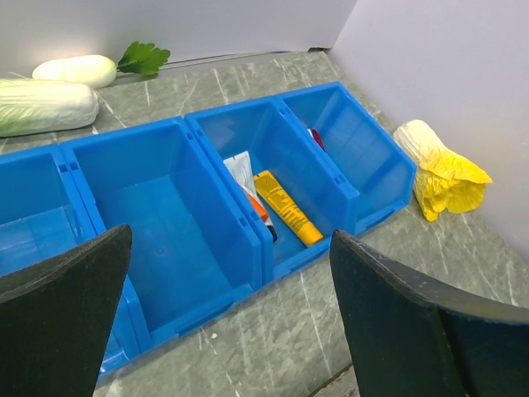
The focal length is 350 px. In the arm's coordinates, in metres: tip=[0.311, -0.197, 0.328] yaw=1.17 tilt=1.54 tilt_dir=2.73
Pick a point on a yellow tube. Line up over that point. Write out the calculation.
Yellow tube: at (267, 186)
Where the gripper would land: (162, 372)
Error right in the picture ≈ 0.123 m
Error up in the picture ≈ 0.275 m
Picture right, in the arm's axes = (cos(yaw), sin(yaw)) = (cos(1.17), sin(1.17)) = (0.390, 0.921)
Picture up, in the arm's axes = (-sin(yaw), cos(yaw)) = (-0.921, 0.390)
Move = error right × picture right + error up × picture up = 0.123 × (0.390, 0.921) + 0.275 × (-0.921, 0.390) = (-0.205, 0.221) m
Target = tip + move = (0.311, -0.197) + (-0.205, 0.221) = (0.106, 0.024) m
Length of the move = √((-0.205)² + 0.221²) = 0.301 m
Lined up before the move (within 0.02 m)? 0.301 ≥ 0.02, so no
